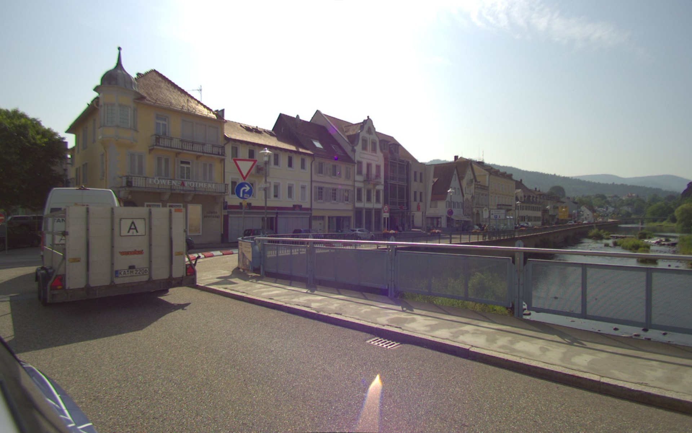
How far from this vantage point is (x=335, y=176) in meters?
44.1

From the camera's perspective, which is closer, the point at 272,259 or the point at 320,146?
the point at 272,259

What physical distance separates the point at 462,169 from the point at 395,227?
2851 cm

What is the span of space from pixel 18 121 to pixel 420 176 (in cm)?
5089

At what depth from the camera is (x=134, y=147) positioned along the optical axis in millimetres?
26151

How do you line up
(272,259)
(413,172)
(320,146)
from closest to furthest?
(272,259) < (320,146) < (413,172)

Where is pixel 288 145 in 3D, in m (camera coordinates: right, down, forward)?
(-5.71, -7.41, 39.65)

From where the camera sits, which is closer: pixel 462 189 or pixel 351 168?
pixel 351 168

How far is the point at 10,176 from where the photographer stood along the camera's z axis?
24.9 metres

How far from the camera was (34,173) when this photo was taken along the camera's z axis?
26919 millimetres

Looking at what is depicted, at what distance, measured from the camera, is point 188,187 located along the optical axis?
2788 cm

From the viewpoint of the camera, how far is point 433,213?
69.3m

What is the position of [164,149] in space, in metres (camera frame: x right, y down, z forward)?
(-13.19, -4.82, 26.93)

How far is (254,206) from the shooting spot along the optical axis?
34323 mm

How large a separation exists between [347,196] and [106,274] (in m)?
40.5

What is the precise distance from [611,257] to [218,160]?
99.9ft

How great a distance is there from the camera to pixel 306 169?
130 ft

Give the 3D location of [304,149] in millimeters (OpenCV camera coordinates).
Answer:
(-4069, -7180, 40402)

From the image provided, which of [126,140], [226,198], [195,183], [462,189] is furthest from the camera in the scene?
[462,189]

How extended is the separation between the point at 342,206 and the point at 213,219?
691 inches

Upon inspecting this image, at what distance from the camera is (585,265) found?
468 centimetres

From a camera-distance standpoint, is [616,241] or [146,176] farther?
[616,241]

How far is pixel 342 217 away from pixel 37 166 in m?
29.2
